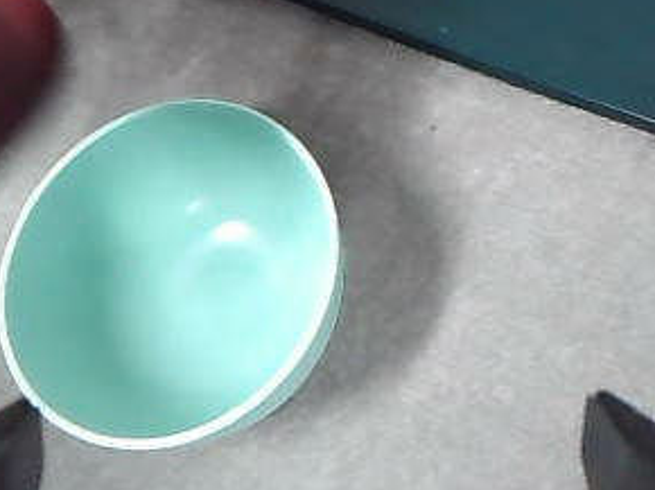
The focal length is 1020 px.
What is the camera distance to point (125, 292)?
14.35 inches

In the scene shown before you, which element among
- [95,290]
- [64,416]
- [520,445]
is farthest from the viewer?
[95,290]

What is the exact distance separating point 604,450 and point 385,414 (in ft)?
0.773

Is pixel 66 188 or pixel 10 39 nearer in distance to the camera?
pixel 10 39

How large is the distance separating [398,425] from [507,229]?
0.256ft

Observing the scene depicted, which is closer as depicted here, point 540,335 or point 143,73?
point 540,335

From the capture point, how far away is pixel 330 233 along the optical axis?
29.5 cm

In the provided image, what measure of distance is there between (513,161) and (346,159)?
2.50 inches

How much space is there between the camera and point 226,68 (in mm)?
419

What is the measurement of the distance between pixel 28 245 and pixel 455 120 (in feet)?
0.526

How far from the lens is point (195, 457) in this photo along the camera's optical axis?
1.193 ft

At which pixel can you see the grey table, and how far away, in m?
(520,326), 0.345 m

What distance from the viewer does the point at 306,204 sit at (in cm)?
34.0

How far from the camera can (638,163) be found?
35.3 cm

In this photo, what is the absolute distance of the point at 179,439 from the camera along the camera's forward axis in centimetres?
27.9

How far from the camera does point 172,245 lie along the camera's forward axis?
0.369 metres

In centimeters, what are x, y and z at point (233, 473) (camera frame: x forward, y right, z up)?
(35.7, -3.2, -7.9)

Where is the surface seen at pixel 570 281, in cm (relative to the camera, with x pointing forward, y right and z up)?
(34.6, 8.2, -1.2)
